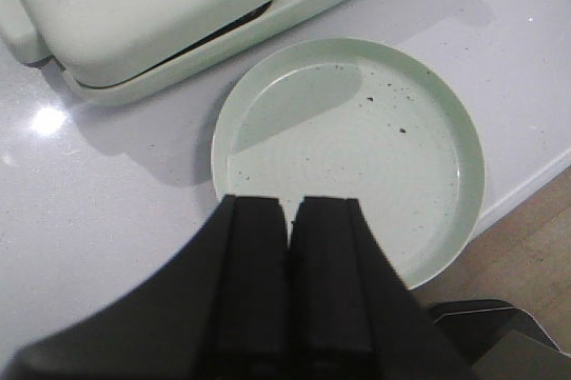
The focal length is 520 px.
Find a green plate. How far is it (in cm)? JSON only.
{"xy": [346, 118], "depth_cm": 37.7}
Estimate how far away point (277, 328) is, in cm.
7.4
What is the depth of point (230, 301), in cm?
7.9
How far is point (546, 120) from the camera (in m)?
0.39
